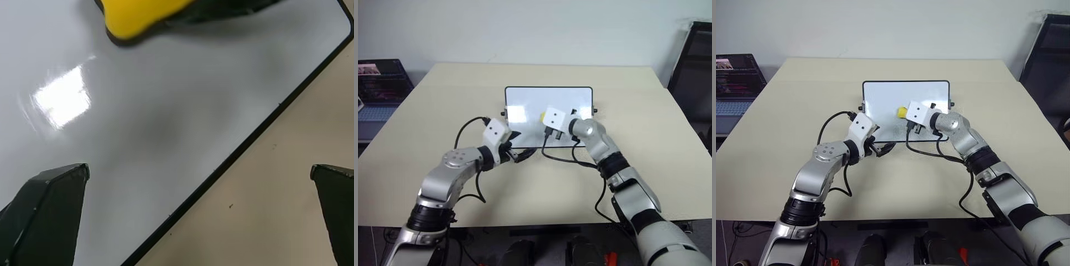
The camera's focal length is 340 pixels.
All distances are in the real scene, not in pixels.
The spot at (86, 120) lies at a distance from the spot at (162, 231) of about 6.3 centimetres.
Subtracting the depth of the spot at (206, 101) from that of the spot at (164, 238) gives -2.4 centimetres.
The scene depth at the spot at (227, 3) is 15.1 centimetres.
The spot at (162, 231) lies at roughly 15.9 centimetres from the camera.
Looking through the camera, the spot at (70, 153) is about 14.8 centimetres away.
